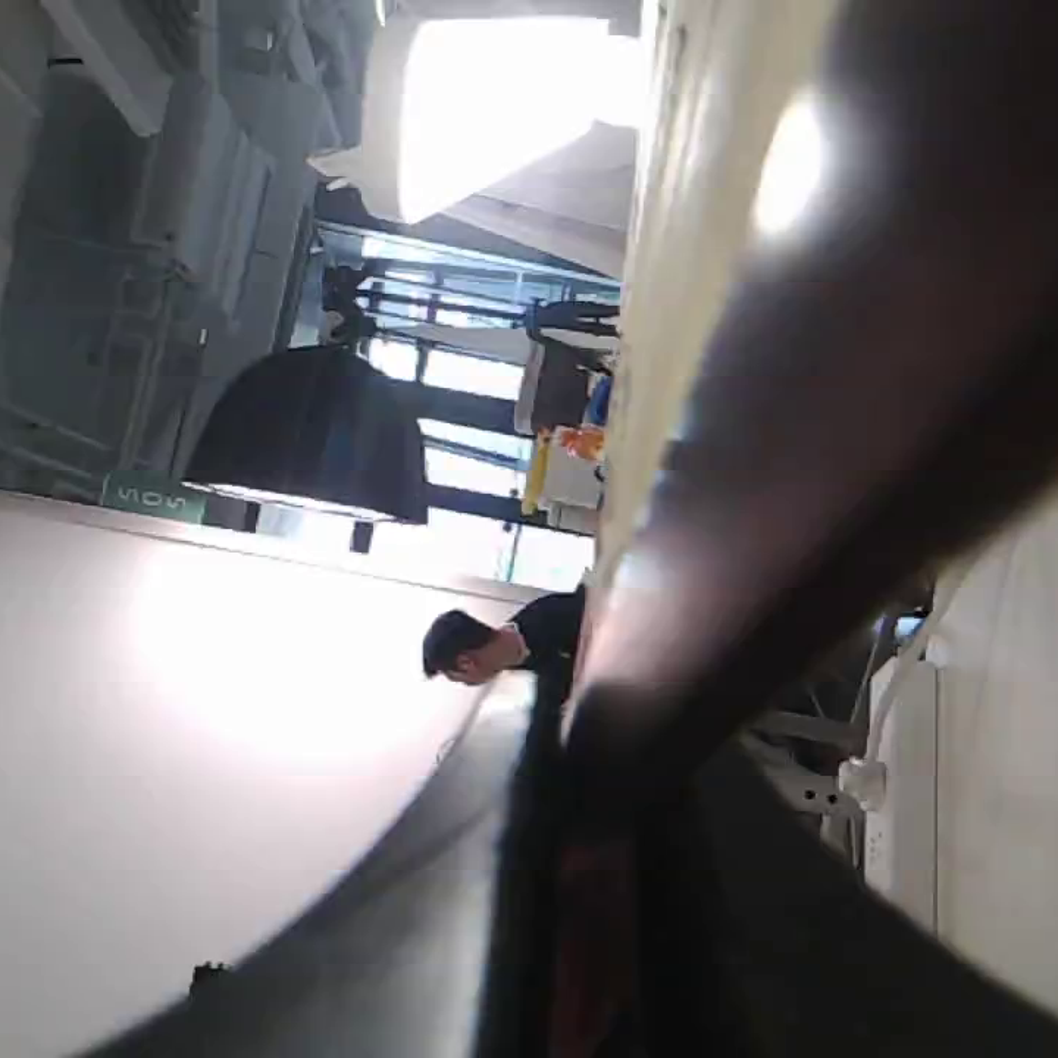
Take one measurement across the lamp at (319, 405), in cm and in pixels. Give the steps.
True span ~ 50.7 cm
Opposite edges: (303, 508), (329, 345)
Apparent span = sqrt((329 - 303)**2 + (508 - 345)**2) = 165 px
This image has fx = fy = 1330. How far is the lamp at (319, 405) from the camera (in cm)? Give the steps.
Depth = focal length * true span / apparent span = 1330 * 50.7 / 165 = 408.7 cm
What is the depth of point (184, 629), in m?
4.145
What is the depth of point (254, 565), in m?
4.244
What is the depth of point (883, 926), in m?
0.074
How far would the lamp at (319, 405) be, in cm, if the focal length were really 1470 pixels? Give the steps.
Depth = focal length * true span / apparent span = 1470 * 50.7 / 165 = 451.7 cm
